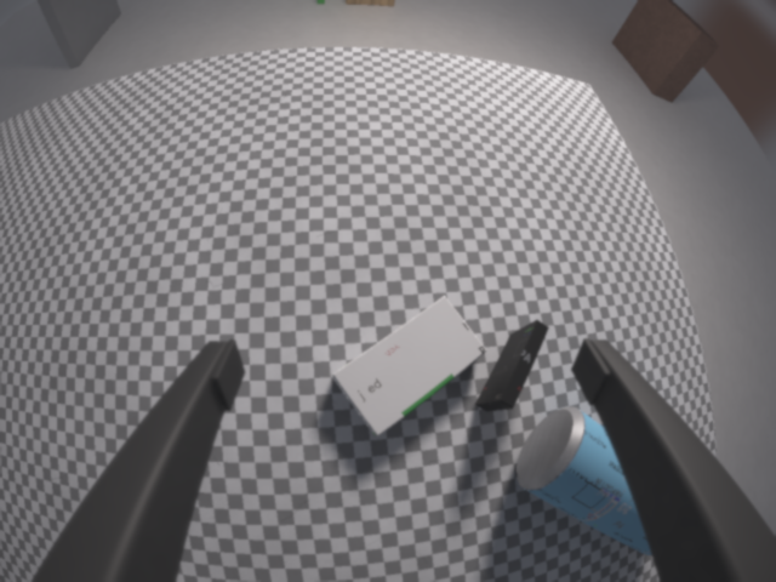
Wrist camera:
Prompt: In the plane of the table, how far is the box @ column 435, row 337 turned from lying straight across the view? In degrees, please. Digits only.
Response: 37

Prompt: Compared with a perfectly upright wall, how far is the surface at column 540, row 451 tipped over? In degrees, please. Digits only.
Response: 0

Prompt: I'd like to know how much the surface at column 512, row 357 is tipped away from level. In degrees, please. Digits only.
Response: 90

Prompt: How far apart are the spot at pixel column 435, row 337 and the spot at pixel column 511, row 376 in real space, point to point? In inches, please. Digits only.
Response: 1.8

